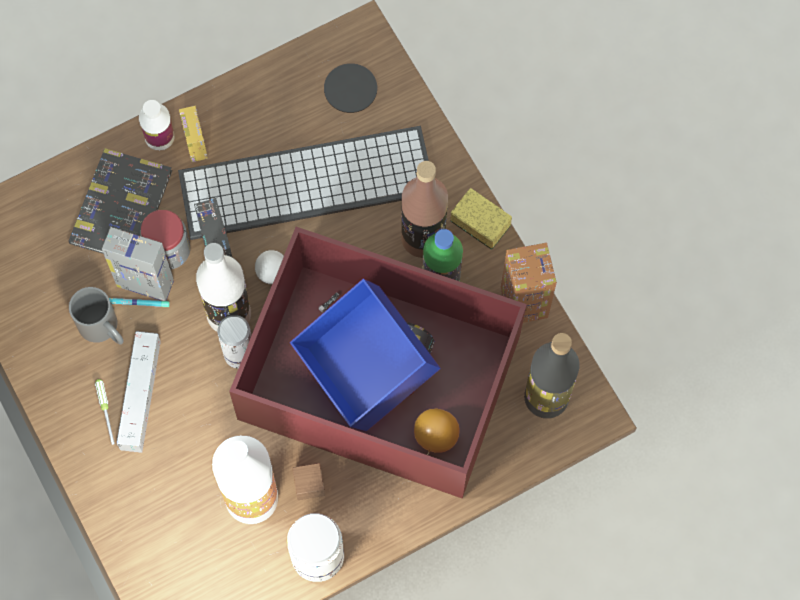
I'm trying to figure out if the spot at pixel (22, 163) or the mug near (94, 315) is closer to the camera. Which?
the mug near (94, 315)
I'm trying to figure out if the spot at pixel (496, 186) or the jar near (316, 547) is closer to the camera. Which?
the jar near (316, 547)
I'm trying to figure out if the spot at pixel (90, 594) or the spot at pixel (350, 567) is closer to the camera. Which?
the spot at pixel (350, 567)
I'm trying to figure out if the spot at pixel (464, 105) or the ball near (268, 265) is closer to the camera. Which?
the ball near (268, 265)
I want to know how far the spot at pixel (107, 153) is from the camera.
approx. 3.33 m
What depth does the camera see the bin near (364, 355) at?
approx. 3.14 m
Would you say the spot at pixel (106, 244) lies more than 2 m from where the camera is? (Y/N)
Y
